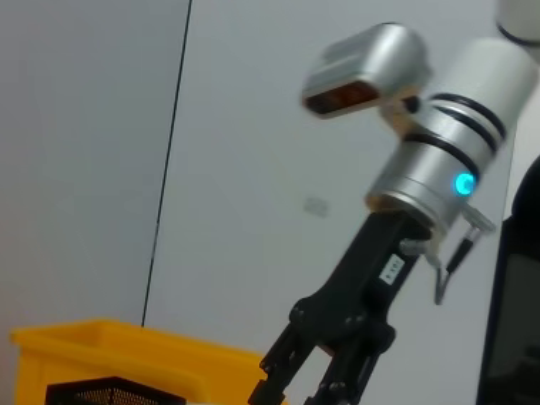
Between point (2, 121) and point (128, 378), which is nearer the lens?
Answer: Should be point (128, 378).
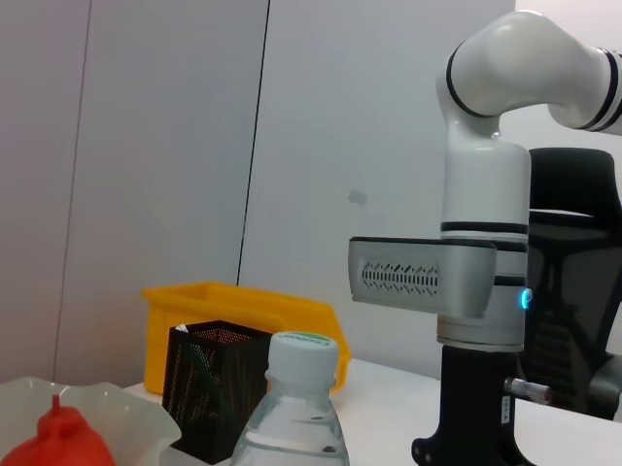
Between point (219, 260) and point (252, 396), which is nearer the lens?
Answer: Should be point (252, 396).
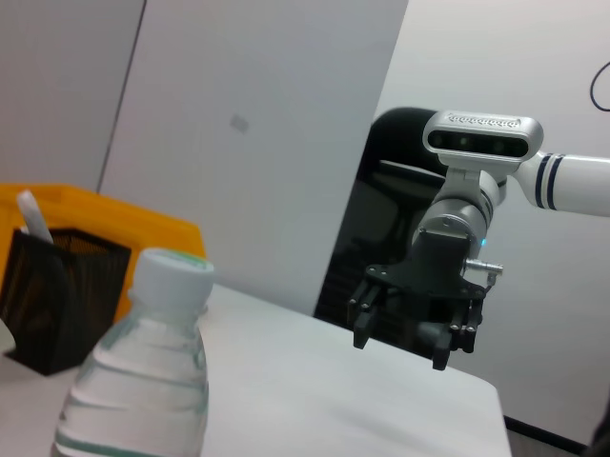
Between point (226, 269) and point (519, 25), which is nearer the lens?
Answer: Should be point (226, 269).
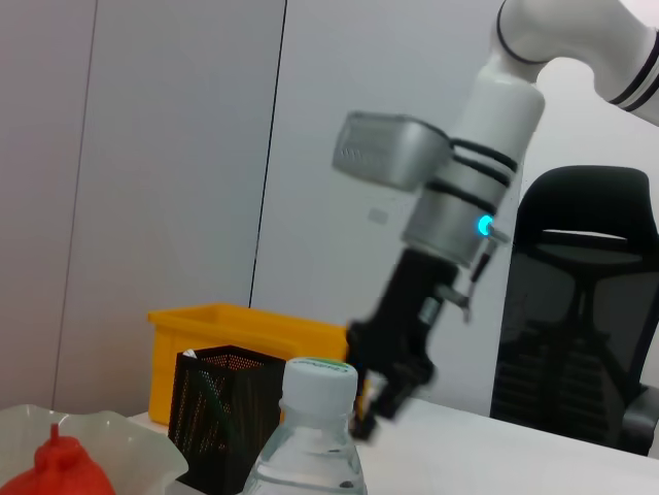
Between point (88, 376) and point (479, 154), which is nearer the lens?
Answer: Should be point (479, 154).
